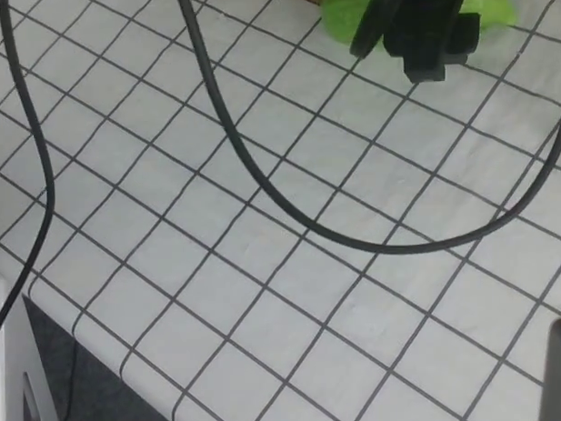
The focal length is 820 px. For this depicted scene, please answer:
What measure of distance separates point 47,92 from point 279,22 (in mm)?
194

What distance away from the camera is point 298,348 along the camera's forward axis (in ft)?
1.628

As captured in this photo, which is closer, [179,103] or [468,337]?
[468,337]

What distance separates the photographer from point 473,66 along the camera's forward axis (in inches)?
21.53

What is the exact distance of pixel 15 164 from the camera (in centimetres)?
63.0

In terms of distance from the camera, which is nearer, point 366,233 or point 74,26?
point 366,233

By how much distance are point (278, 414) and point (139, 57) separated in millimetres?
306

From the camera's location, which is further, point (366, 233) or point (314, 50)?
point (314, 50)

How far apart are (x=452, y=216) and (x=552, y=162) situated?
6.8cm

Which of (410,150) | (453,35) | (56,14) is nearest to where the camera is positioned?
(453,35)

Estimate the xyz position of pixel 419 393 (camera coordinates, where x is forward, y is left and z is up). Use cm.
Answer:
(46.4, -7.8, -10.2)

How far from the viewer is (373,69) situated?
570 millimetres

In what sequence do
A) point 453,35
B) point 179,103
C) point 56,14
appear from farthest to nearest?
point 56,14, point 179,103, point 453,35

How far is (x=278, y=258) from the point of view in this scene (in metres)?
0.527

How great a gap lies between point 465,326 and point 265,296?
12.4 centimetres

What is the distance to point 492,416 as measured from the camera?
447mm

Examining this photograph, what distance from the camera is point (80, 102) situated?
639mm

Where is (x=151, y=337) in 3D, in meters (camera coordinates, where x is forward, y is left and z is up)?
(0.529, 0.082, -0.081)

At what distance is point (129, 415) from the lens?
140.1 centimetres

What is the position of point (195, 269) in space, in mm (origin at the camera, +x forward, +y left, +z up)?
(542, 56, -39)

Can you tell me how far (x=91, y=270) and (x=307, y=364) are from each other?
0.560 ft

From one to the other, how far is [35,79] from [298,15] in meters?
0.220

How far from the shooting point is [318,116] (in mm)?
567
